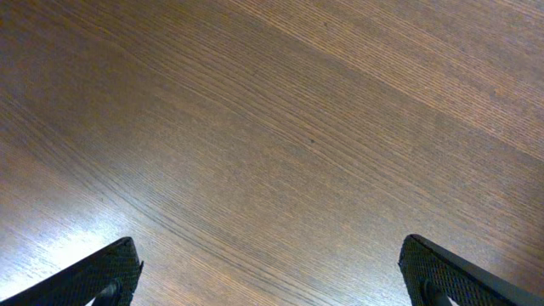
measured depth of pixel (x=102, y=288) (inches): 3
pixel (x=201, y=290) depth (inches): 13
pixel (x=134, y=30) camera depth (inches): 13
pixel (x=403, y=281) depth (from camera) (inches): 12
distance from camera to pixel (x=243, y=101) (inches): 12
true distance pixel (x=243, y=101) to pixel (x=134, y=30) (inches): 6
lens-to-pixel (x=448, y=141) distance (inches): 11
